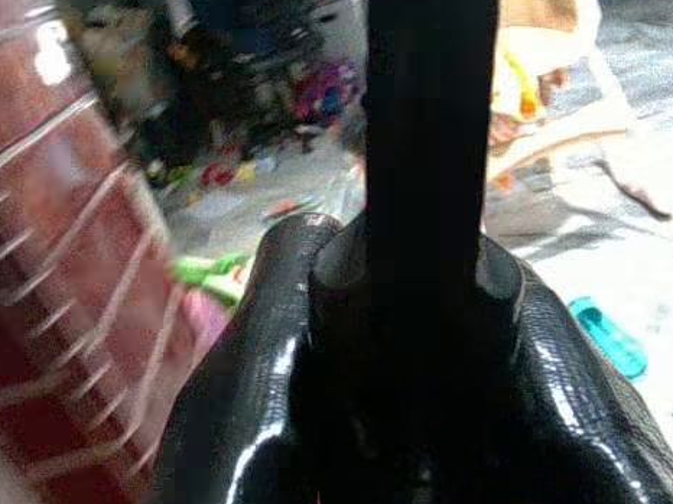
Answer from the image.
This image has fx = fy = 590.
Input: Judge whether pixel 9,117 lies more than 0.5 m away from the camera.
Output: No.
